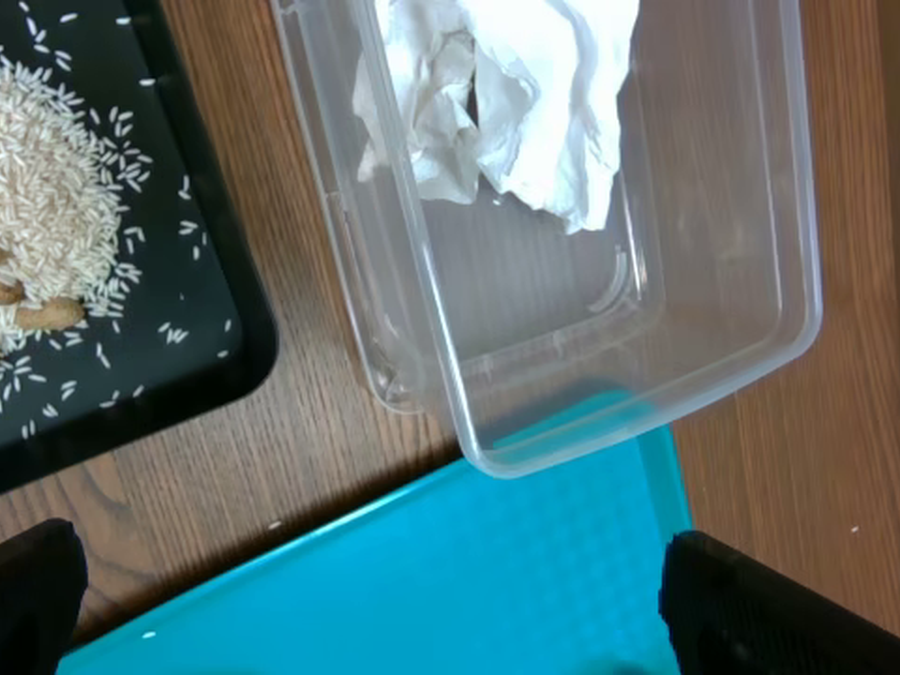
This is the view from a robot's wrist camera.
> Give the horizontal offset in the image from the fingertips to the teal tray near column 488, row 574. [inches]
right 2.6 in
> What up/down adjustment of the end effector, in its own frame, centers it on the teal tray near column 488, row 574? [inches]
down 8.2 in
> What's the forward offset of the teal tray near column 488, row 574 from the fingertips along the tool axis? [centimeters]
around 18.7 cm
